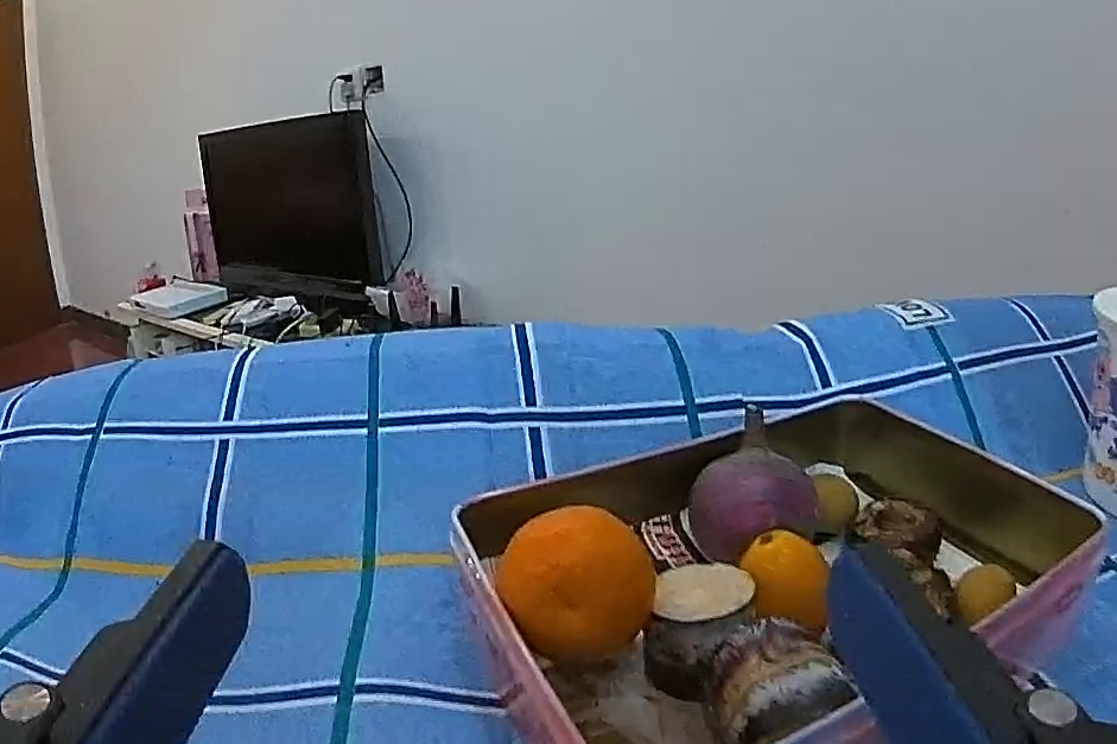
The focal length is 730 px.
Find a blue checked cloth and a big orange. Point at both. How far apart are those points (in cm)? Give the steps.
Blue checked cloth: pixel (313, 474), depth: about 33.2 cm
Big orange: pixel (573, 579), depth: about 19.8 cm
Gap in the image plane: about 11.5 cm
Depth gap = 33.2 - 19.8 = 13.4 cm
Straight-line distance = sqrt(gap in the image plane^2 + depth gap^2) = sqrt(11.5^2 + 13.4^2) = 17.7 cm
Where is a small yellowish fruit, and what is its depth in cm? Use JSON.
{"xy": [833, 498], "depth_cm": 27.9}
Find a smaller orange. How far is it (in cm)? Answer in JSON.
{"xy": [786, 573], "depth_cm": 22.0}
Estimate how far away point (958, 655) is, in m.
0.073
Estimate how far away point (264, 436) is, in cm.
34.5
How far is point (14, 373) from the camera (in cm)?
309.9
